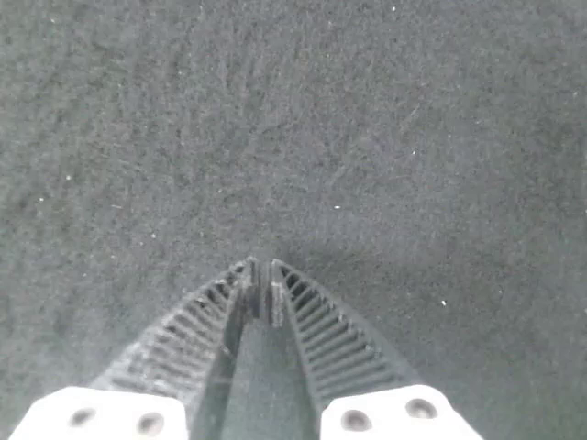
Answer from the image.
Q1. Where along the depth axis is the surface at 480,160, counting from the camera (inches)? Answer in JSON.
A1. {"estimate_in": 5.5}

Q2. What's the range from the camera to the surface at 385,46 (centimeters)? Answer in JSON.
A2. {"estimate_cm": 14.4}

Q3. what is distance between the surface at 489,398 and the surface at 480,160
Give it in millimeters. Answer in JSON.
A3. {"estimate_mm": 77}

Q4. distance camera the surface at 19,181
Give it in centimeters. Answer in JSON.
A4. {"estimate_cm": 13.4}

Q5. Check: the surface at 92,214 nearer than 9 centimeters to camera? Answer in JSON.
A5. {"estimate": false}

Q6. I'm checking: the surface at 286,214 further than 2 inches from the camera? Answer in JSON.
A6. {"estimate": true}

